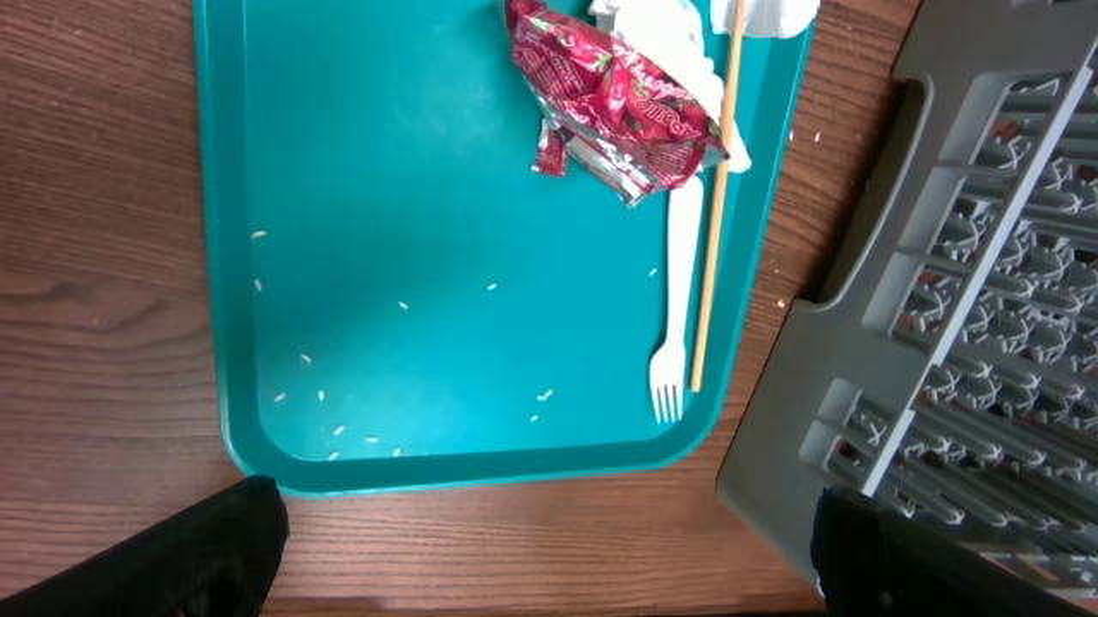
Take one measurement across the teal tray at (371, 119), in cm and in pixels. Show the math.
True span ≈ 30.0 cm
Edges: (208, 247), (759, 247)
Span in pixels = 759 − 208 = 551 px
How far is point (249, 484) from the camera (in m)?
0.088
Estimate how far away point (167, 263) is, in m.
0.263
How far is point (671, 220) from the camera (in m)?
0.328
